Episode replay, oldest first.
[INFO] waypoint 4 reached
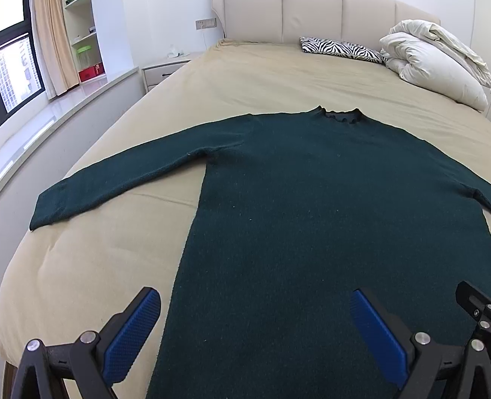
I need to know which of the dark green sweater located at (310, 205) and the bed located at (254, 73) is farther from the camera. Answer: The bed
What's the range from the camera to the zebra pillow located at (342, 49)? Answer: Around 1.190 m
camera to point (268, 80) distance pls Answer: Around 0.664 m
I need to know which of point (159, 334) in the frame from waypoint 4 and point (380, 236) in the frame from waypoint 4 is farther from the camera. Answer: Point (380, 236) in the frame from waypoint 4
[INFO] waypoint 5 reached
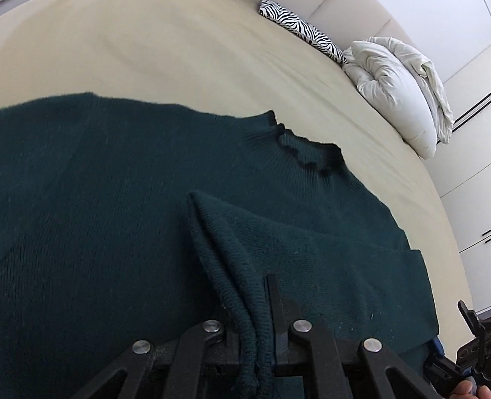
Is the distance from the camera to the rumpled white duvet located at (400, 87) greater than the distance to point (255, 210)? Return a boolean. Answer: True
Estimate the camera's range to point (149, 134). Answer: Around 0.144 m
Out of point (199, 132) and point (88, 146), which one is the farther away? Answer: Point (199, 132)
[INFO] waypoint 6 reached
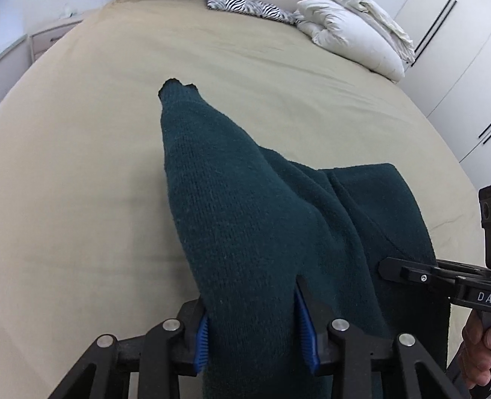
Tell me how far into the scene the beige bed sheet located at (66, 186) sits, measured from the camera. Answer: Around 0.203 m
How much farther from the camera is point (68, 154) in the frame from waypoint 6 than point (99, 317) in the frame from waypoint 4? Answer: 0.050 m
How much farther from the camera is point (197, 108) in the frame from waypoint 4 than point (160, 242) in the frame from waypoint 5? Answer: 0.401 m
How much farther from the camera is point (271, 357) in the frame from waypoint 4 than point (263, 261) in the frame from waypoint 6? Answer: 0.065 m
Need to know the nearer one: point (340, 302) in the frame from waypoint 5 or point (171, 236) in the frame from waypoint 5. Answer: Point (171, 236) in the frame from waypoint 5
